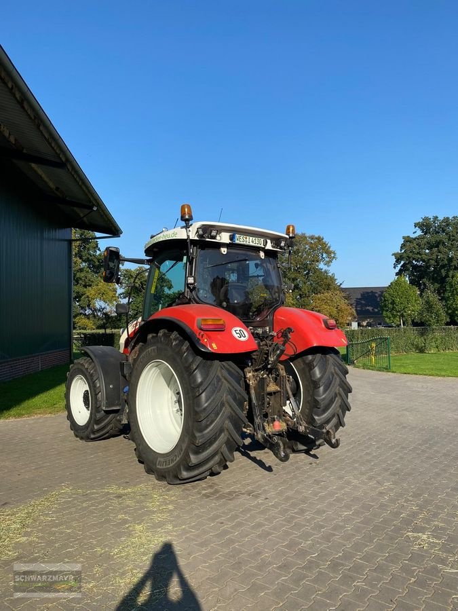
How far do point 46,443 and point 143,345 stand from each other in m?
2.43

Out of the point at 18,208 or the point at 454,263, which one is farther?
the point at 454,263

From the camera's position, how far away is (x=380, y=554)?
10.8ft

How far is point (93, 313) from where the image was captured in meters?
45.9

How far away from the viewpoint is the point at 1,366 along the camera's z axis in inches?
462

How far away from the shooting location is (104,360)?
6.04 m

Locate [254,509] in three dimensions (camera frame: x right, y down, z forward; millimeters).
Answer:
(222, 1806, 4074)

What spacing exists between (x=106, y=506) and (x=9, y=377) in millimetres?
9444

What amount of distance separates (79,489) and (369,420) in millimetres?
5357

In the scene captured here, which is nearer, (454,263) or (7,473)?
(7,473)

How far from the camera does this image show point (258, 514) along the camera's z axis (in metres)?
3.97

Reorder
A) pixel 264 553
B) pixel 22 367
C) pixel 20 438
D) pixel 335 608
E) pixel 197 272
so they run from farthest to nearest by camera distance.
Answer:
pixel 22 367, pixel 20 438, pixel 197 272, pixel 264 553, pixel 335 608

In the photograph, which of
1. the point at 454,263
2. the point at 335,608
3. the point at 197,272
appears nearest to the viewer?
the point at 335,608

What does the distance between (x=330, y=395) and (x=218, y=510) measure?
1.82 m

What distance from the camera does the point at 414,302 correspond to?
148 feet

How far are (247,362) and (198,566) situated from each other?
2.26 meters

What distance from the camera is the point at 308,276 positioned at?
48.8m

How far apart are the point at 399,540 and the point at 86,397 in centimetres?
441

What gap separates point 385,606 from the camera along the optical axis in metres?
2.67

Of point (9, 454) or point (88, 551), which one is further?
point (9, 454)

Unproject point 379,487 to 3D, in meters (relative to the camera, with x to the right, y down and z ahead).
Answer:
(1.55, 1.87, 4.72)

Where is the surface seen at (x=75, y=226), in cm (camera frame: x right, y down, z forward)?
(-616, -317, 1847)

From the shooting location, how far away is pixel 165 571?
3008 mm
